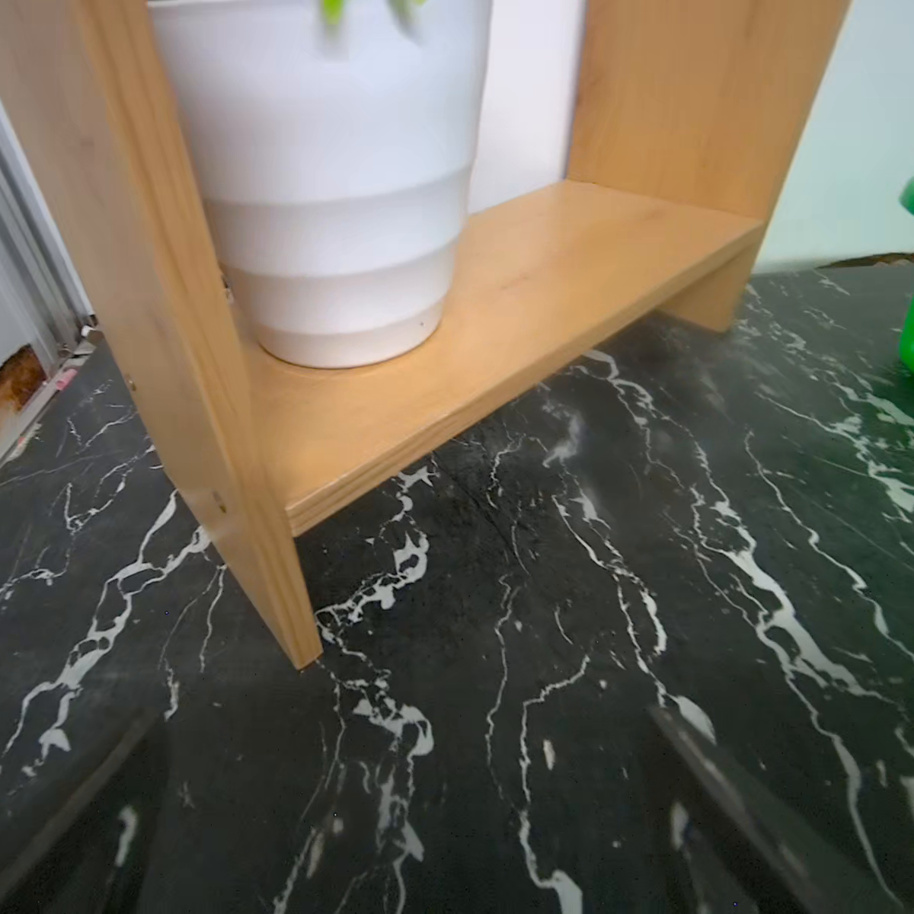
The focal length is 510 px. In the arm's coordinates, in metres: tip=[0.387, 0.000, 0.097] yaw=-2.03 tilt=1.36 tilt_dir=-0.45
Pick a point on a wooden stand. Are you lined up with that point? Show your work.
Wooden stand: at (683, 125)
Going straight down, the gripper lands at: (419, 883)
Offset right in the image ~ 0.183 m
Offset up in the image ~ 0.337 m
Image right, in the arm's axes = (cos(yaw), sin(yaw)) = (cos(-2.03), sin(-2.03)) = (-0.443, -0.896)
Image up, in the arm's axes = (-sin(yaw), cos(yaw)) = (0.896, -0.443)
Move = offset right * image right + offset up * image up = 0.183 * (-0.443, -0.896) + 0.337 * (0.896, -0.443) = (0.221, -0.313) m
Goal = tip + move = (0.387, 0.000) + (0.221, -0.313) = (0.608, -0.313) m
Length of the move = sqrt(0.221**2 + (-0.313)**2) = 0.383 m
Lined up (within 0.02 m)? 0.383 >= 0.02, so no
